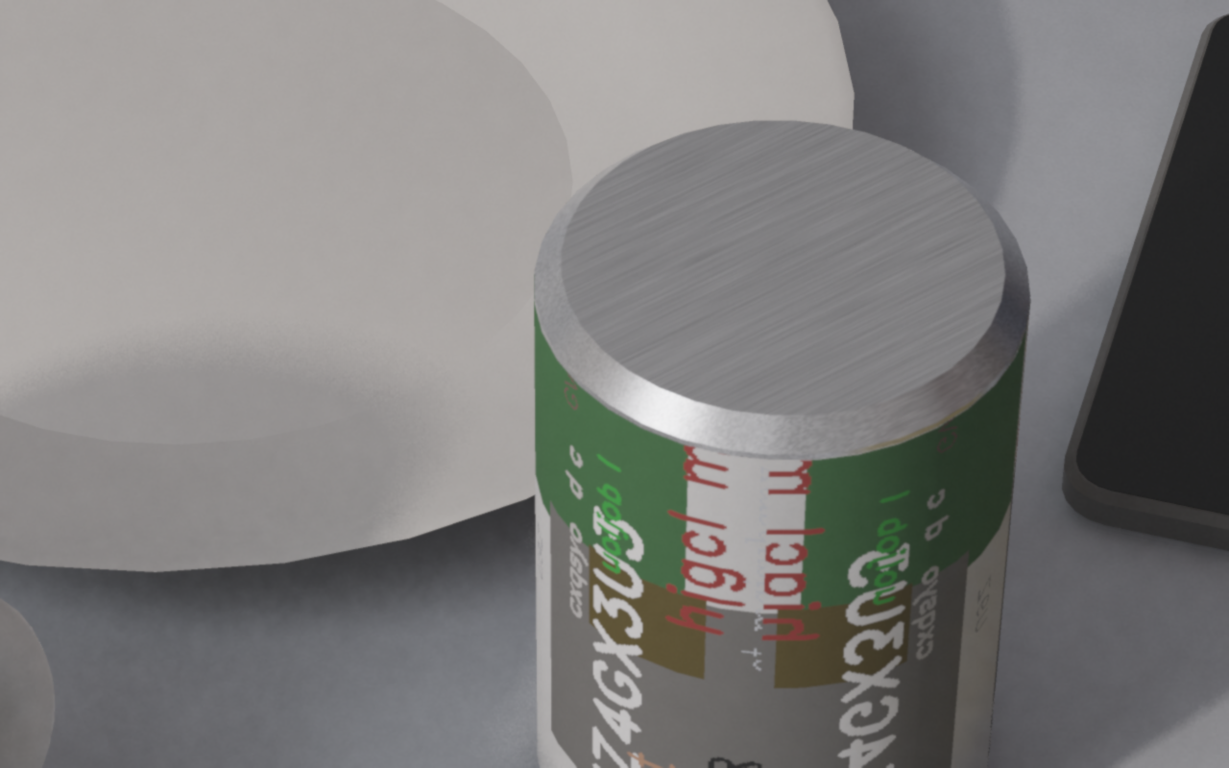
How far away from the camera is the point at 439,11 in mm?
900

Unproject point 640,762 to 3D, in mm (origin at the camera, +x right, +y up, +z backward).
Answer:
(4, -59, -717)

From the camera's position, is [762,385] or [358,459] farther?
[358,459]

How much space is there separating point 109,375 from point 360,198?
0.07m

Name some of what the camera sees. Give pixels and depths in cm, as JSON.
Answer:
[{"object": "can", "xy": [774, 456], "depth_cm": 66.3}]

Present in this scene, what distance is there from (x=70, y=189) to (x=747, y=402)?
232mm

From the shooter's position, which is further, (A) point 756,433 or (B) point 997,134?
(B) point 997,134

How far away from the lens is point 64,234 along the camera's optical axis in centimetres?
85.1

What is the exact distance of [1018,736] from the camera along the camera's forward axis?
30.20 inches

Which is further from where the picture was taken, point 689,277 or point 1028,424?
point 1028,424

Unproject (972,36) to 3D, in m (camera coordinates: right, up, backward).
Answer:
(0.070, 0.068, -0.901)

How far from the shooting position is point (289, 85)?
2.896 feet

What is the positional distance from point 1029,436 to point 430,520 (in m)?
0.12

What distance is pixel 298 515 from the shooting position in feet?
2.55

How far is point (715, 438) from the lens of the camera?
66.4 centimetres

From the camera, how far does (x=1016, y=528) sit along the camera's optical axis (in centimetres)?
80.3

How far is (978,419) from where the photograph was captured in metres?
0.68

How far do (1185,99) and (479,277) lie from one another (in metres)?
0.14
